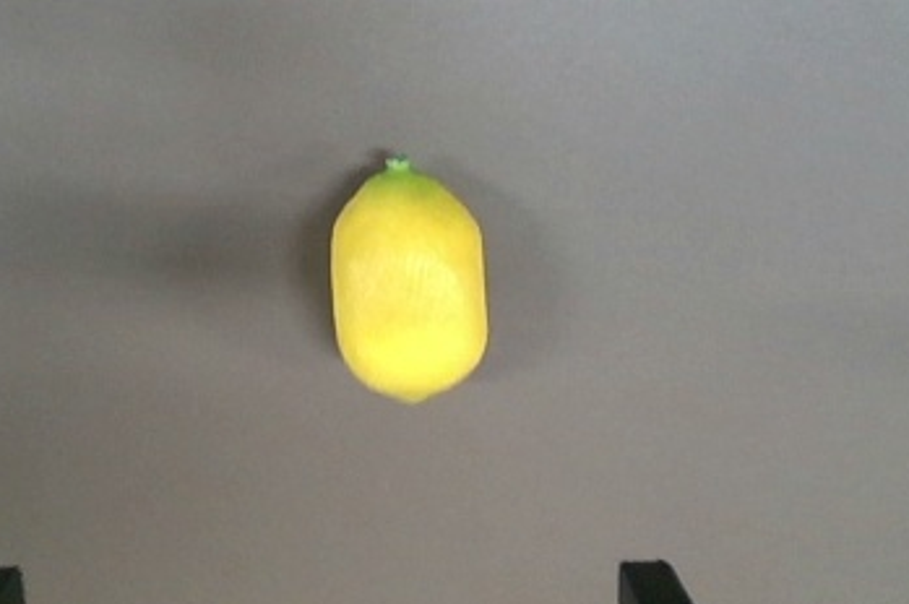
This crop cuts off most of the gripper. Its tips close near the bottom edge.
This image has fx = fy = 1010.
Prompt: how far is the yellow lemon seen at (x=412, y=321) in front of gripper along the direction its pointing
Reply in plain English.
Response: Counting only the direction the gripper points, the yellow lemon seen at (x=412, y=321) is ahead of the jaw tips by 18 cm.

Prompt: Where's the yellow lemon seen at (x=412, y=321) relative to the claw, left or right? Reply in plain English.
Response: In the photo, the yellow lemon seen at (x=412, y=321) is found to the right of the gripper.

